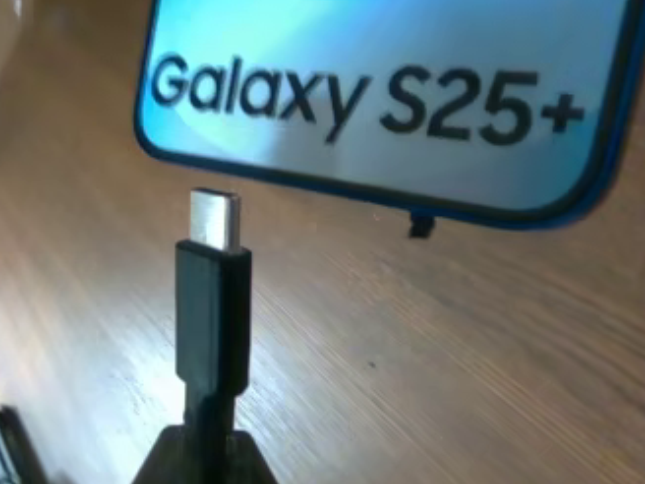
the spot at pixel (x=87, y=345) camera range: 0.508 meters
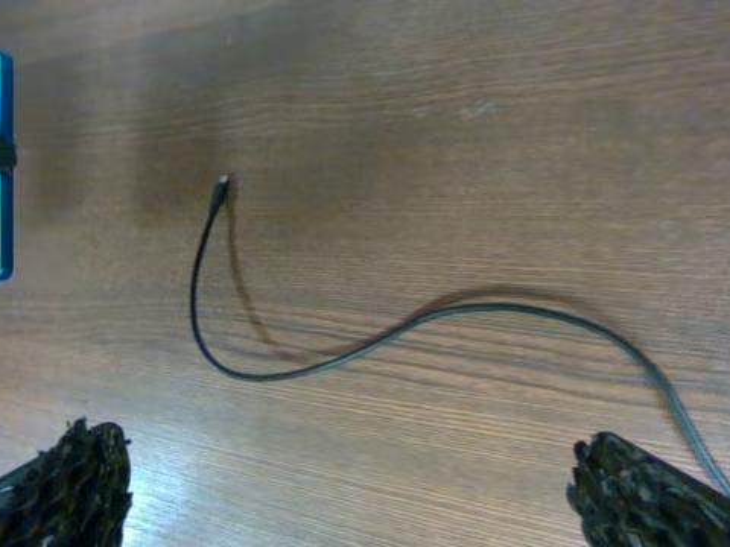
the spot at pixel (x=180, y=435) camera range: 0.360 meters
